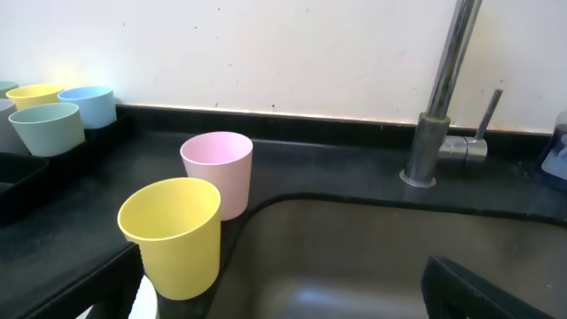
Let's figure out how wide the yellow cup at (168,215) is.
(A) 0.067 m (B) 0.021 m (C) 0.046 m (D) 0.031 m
(A) 0.067 m
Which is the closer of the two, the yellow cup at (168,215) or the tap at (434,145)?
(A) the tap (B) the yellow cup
(B) the yellow cup
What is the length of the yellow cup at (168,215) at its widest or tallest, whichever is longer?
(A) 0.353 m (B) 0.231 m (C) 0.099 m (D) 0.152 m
(C) 0.099 m
